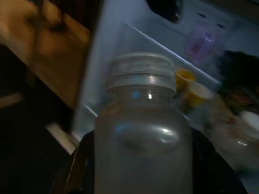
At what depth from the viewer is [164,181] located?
0.07 meters

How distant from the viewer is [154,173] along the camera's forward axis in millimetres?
74

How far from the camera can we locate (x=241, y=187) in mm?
67

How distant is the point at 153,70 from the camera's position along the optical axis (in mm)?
81

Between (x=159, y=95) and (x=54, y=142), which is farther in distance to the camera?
(x=54, y=142)

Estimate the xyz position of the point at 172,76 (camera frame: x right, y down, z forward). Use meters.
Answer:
(0.018, -0.009, 0.086)

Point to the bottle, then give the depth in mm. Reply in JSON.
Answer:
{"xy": [143, 150], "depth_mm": 76}

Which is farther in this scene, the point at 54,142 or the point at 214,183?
the point at 54,142

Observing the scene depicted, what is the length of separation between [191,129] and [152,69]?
30 millimetres

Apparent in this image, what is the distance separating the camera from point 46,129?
0.93 m

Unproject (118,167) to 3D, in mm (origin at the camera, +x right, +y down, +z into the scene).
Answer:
(-4, 27, 76)

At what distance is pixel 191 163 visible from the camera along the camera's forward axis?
0.08m

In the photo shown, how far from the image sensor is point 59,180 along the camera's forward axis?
7.0 cm

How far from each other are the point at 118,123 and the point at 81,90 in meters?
0.70

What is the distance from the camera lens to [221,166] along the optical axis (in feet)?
0.24
